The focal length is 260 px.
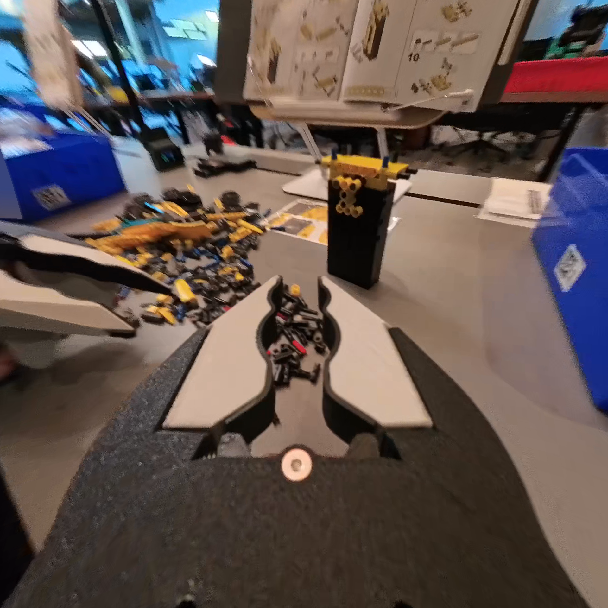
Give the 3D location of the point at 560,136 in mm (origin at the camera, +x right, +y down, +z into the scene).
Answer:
(1359, -887, 1349)

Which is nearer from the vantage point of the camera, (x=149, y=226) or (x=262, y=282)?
(x=262, y=282)

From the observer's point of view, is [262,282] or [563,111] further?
[563,111]

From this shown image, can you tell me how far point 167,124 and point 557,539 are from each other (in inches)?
258.72

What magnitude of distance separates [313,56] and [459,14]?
18.0 centimetres

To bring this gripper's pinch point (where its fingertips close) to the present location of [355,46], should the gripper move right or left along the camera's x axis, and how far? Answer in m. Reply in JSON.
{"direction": "right", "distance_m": 0.065}

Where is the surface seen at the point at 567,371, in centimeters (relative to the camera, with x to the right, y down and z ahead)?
(20.1, 5.1, 19.4)

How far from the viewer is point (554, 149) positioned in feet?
4.60

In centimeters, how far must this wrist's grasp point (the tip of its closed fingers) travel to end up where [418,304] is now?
15.7

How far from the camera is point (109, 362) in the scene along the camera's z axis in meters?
0.22

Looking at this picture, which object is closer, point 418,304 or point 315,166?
point 418,304

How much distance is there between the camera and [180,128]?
2.95 metres

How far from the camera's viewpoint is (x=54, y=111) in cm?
283.9

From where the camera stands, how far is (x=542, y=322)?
9.11 inches

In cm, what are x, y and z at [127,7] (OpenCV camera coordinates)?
(-329.2, -554.5, 476.5)

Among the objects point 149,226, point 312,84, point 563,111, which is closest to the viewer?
point 149,226

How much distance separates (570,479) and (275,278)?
0.658 ft

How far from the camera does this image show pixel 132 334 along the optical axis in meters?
0.16

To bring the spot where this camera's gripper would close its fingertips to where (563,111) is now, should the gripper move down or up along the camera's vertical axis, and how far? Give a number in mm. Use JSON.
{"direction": "up", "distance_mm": 865}

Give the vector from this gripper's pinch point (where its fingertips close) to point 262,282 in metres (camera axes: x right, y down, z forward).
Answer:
(-0.048, -0.010, 0.144)

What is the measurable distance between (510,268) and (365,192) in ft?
0.69

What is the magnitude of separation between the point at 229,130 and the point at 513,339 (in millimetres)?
3231

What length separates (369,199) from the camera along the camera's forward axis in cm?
22.0

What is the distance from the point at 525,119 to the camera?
1262mm

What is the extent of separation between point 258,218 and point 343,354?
1.277 feet

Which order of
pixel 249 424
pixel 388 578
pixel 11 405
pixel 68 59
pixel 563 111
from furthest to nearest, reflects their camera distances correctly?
pixel 563 111 → pixel 68 59 → pixel 11 405 → pixel 249 424 → pixel 388 578

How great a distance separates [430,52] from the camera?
0.29 metres
